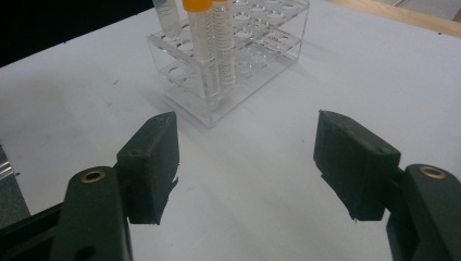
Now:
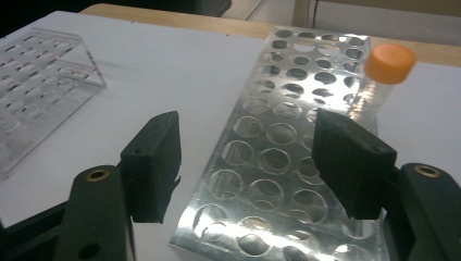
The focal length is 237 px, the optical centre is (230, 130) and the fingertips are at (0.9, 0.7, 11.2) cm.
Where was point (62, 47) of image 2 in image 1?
[289, 10]
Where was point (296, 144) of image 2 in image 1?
out of view
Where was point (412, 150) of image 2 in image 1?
out of view
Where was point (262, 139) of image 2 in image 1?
out of view
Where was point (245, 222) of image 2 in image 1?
out of view
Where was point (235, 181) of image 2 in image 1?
out of view
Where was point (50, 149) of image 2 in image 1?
[247, 112]
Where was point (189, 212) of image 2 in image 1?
out of view
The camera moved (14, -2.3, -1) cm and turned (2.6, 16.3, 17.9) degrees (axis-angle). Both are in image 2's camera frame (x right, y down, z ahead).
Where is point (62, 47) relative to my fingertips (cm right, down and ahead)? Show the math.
In image 1: (289, 10)
Lens distortion: small
Corrected for the turn = (289, 10) rotated by (-2.6, -16.3, -17.9) degrees = (184, 22)
Shift in x = 184 - 62 = 122 px
Pixels from centre = 184 - 230 = -46 px
Depth = (focal length * move right - pixels from centre * move ahead) / shift = (237 * 14 - (-46) * (-1)) / 122 = (3318 - 46) / 122 = 3272 / 122 = 26.8 cm
Right of the camera ≈ -19.2 cm
Down from the camera ≈ -9.5 cm
Offset = (right, down, depth) - fingertips = (-19.2, -9.5, 26.8) - (0.9, 0.7, 11.2) = (-20.1, -10.2, 15.6) cm
Would closing now pinch that exact spot? no
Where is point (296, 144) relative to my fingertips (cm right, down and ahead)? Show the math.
In image 1: out of view, so can't triangulate
Depth ≈ 15.5 cm
Right of the camera = (x - centre x) * depth / focal length = (296 - 230) * 15.5 / 237 = 4.3 cm
Down from the camera = (y - centre y) * depth / focal length = (144 - 130) * 15.5 / 237 = 0.9 cm
Offset = (right, down, depth) - fingertips = (4.3, 0.9, 15.5) - (0.9, 0.7, 11.2) = (3.4, 0.2, 4.3) cm
Would closing now pinch that exact spot? no
